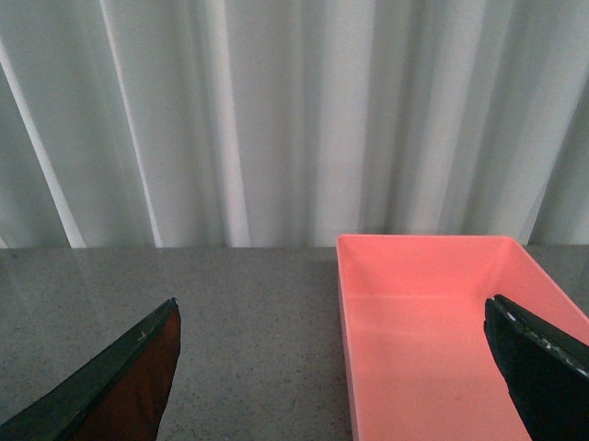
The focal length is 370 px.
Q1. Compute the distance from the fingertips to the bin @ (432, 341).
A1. 429mm

